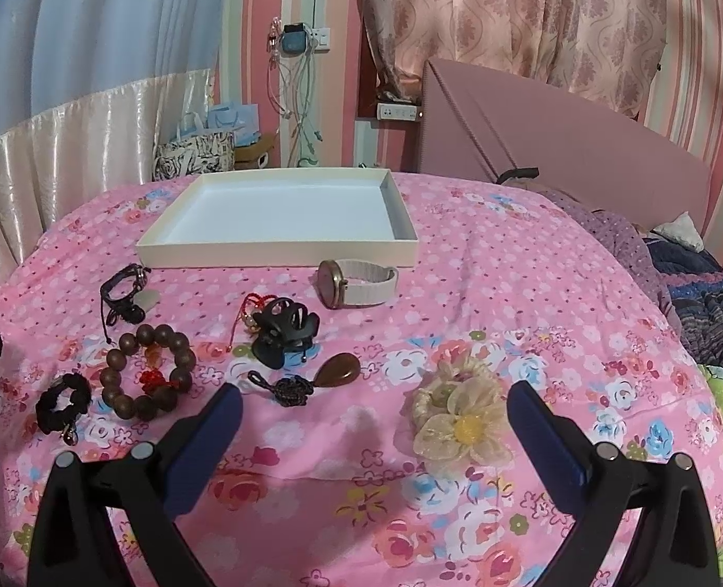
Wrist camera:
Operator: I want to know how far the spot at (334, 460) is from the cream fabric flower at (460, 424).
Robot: 8.2 centimeters
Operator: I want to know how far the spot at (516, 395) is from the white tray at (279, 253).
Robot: 28.6 centimeters
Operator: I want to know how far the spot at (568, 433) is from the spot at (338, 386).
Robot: 18.2 centimeters
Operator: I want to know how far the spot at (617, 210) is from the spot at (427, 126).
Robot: 104.3 centimeters
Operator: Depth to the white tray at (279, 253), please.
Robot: 33.5 centimeters
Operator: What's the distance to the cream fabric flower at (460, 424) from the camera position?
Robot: 18.2 centimeters
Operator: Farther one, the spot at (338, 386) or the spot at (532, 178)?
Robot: the spot at (532, 178)
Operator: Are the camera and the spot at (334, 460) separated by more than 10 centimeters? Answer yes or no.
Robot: yes
